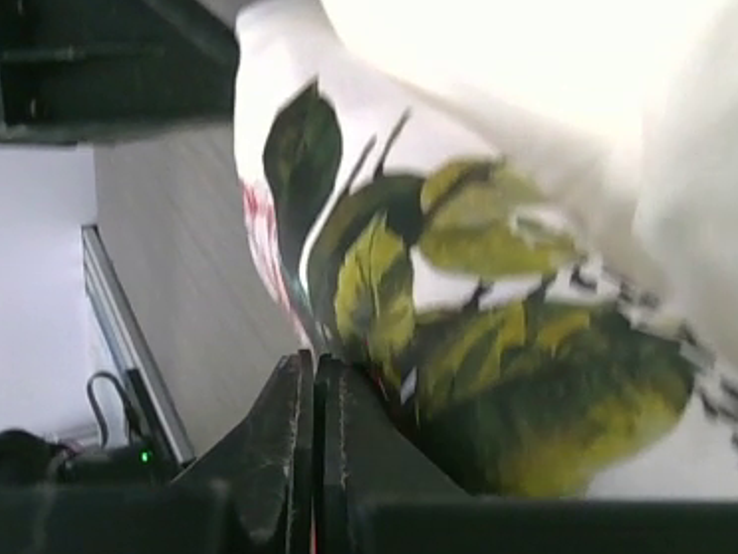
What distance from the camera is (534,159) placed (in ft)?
0.49

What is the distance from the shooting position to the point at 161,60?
0.22 metres

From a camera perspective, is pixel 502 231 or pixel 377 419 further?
pixel 502 231

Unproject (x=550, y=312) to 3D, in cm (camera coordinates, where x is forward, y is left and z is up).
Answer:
(11.3, -2.6, -0.5)

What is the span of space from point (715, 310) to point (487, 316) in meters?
0.04

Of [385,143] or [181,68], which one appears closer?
[385,143]

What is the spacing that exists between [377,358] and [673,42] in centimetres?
6.7

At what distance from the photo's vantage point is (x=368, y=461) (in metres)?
0.09

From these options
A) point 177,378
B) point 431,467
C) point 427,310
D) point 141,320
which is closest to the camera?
point 431,467

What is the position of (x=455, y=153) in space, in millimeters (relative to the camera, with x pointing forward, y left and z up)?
(144, -16, 23)

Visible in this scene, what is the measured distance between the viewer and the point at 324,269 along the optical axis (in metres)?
0.15

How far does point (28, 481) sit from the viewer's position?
1.747ft

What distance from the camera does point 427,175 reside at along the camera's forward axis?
0.464 ft

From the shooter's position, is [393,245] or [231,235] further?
[231,235]

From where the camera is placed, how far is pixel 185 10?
21.8 centimetres

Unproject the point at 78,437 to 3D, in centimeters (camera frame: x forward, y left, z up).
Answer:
(94.7, 36.1, -19.9)

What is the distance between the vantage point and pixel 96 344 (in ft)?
2.73

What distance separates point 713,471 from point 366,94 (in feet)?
0.35

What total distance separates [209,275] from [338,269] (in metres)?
0.28

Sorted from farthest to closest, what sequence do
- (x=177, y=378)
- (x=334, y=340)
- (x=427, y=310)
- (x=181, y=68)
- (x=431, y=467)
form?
1. (x=177, y=378)
2. (x=181, y=68)
3. (x=334, y=340)
4. (x=427, y=310)
5. (x=431, y=467)

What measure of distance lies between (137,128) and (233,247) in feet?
0.50

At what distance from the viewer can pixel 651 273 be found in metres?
0.13

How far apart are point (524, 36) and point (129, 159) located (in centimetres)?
45.2
